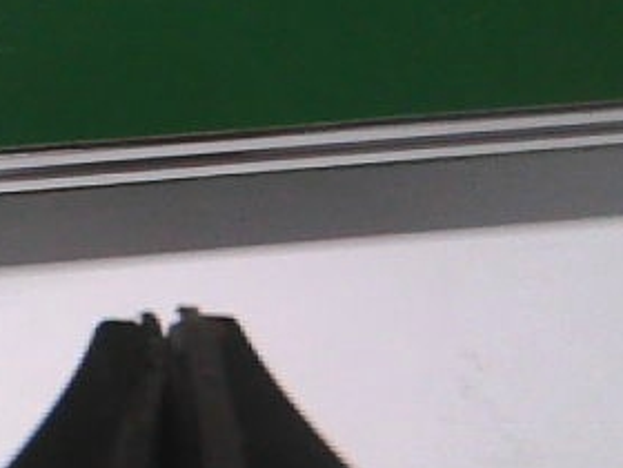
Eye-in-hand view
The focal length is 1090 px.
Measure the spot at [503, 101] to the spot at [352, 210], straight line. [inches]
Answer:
3.1
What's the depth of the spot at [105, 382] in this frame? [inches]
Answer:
3.9
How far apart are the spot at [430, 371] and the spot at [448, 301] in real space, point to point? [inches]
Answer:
1.0
